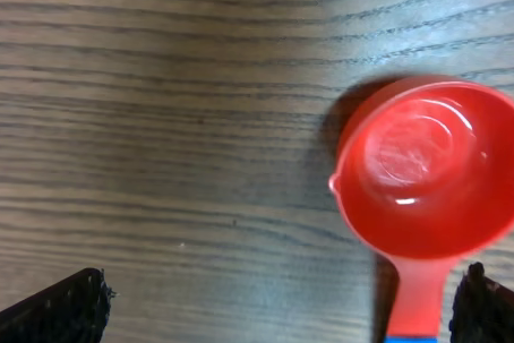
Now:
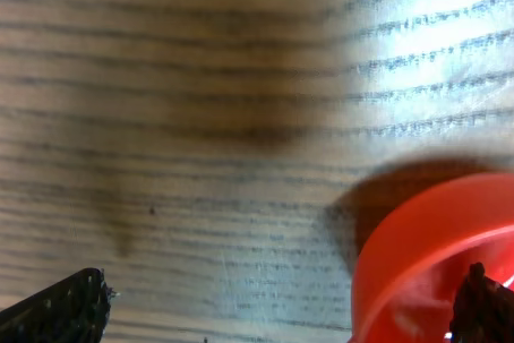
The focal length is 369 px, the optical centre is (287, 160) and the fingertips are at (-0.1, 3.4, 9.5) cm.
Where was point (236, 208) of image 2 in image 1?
[258, 118]
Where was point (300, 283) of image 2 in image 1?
[302, 175]
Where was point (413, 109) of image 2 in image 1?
[376, 46]
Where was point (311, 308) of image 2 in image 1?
[310, 194]
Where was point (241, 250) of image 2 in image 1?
[261, 150]
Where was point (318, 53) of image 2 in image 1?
[314, 9]
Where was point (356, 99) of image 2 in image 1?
[338, 39]
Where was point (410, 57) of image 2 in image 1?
[373, 11]
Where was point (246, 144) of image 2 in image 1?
[266, 71]
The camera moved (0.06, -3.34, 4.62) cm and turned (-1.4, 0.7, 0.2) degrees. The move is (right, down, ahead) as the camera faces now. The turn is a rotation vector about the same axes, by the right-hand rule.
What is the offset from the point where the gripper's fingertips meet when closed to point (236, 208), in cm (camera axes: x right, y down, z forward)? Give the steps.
Match in image 1: (258, 118)
Lens distortion: small
Corrected for the turn = (258, 118) rotated by (1.4, -0.7, -0.2) degrees = (253, 109)
Shift in y = 109 - 208 = -99 px
Pixels from centre = 109 - 160 = -51 px
Depth = (focal length × move down - pixels from centre × move ahead) / shift = (369 × (-3.34) - (-51) × 4.62) / (-99) = (-1232.46 - (-235.62)) / (-99) = -996.84 / (-99) = 10.1 cm
Right of the camera = (x - centre x) × depth / focal length = (236 - 287) × 10.1 / 369 = -1.4 cm
Down from the camera = (y - centre y) × depth / focal length = (208 - 160) × 10.1 / 369 = 1.3 cm
From the fingertips = (right, down, depth) - fingertips = (-1.4, 1.3, 10.1) - (-0.1, 3.4, 9.5) = (-1.3, -2.1, 0.6) cm
Would closing now pinch that exact spot? maybe
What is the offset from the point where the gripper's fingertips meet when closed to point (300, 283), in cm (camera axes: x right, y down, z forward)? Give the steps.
Match in image 1: (302, 175)
Lens distortion: small
Corrected for the turn = (302, 175) rotated by (1.4, -0.7, -0.2) degrees = (298, 166)
Shift in y = 166 - 283 = -117 px
Pixels from centre = 166 - 160 = 6 px
Depth = (focal length × move down - pixels from centre × move ahead) / shift = (369 × (-3.34) - 6 × 4.62) / (-117) = (-1232.46 - 27.72) / (-117) = -1260.18 / (-117) = 10.8 cm
Right of the camera = (x - centre x) × depth / focal length = (300 - 287) × 10.8 / 369 = 0.4 cm
Down from the camera = (y - centre y) × depth / focal length = (283 - 160) × 10.8 / 369 = 3.6 cm
From the fingertips = (right, down, depth) - fingertips = (0.4, 3.6, 10.8) - (-0.1, 3.4, 9.5) = (0.5, 0.2, 1.3) cm
Would closing now pinch that exact spot? maybe
